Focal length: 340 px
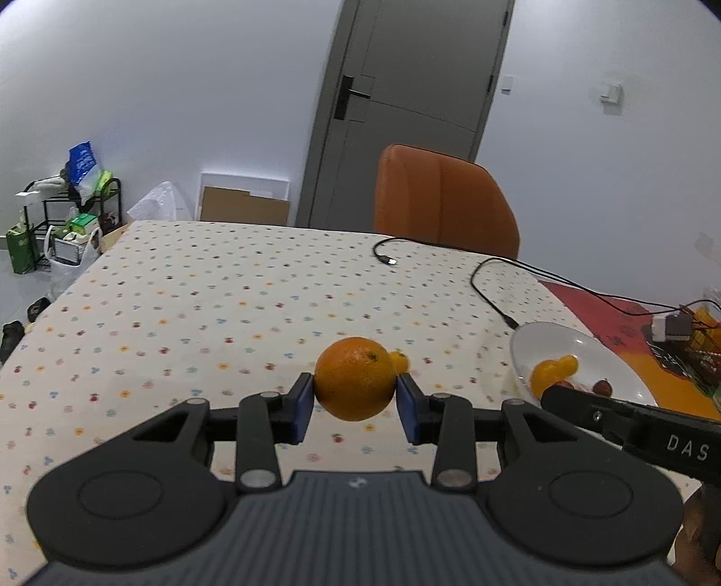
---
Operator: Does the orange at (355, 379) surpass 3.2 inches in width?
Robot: Nope
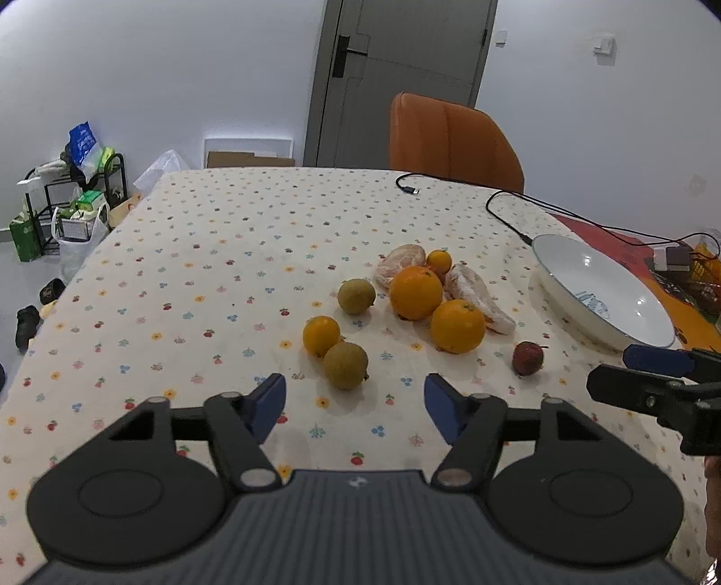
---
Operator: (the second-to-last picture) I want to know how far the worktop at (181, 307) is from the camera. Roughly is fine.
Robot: 11 inches
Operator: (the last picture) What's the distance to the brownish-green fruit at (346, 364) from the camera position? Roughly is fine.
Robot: 7 inches
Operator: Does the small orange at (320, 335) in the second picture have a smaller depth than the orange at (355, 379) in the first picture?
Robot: Nope
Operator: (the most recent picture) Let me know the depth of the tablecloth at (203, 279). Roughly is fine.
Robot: 10 inches
